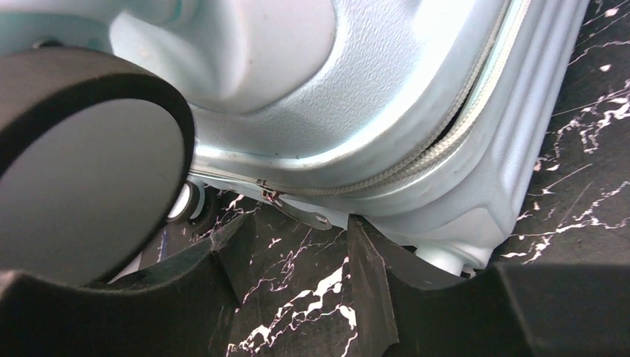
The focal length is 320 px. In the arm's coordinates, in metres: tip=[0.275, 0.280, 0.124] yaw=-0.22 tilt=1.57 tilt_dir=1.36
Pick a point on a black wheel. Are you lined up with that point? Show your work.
Black wheel: pixel (97, 128)
Spot straight below the gripper: (397, 289)
Gap right in the picture: about 0.011 m, after correcting for the viewing angle (in raw pixels, the point is left of the landing spot)
Gap up in the picture: about -0.025 m, after correcting for the viewing angle (in raw pixels, the point is above the landing spot)
Picture right, in the arm's axes = (cos(yaw), sin(yaw)) = (cos(-0.22), sin(-0.22)) = (0.976, -0.218)
Picture up, in the arm's axes = (-sin(yaw), cos(yaw)) = (0.218, 0.976)
Move = gap right * picture right + gap up * picture up = 0.011 * (0.976, -0.218) + (-0.025) * (0.218, 0.976) = (0.005, -0.027) m
New position = tip + move = (0.275, 0.280) + (0.005, -0.027) = (0.280, 0.253) m
Length of the move = sqrt(0.005^2 + (-0.027)^2) = 0.027 m
Lined up (within 0.02 m)? 0.027 >= 0.02, so no
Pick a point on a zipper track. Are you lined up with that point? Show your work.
Zipper track: pixel (427, 155)
Spot straight below the gripper: (397, 289)
Gap right in the picture: about 0.066 m
Gap up in the picture: about -0.011 m, after correcting for the viewing angle (in raw pixels, the point is above the landing spot)
Picture right, in the arm's axes = (cos(yaw), sin(yaw)) = (cos(-0.22), sin(-0.22)) = (0.976, -0.218)
Picture up, in the arm's axes = (-sin(yaw), cos(yaw)) = (0.218, 0.976)
Move = gap right * picture right + gap up * picture up = 0.066 * (0.976, -0.218) + (-0.011) * (0.218, 0.976) = (0.062, -0.025) m
New position = tip + move = (0.275, 0.280) + (0.062, -0.025) = (0.337, 0.255) m
Length of the move = sqrt(0.062^2 + (-0.025)^2) = 0.067 m
Lined up (within 0.02 m)? 0.067 >= 0.02, so no
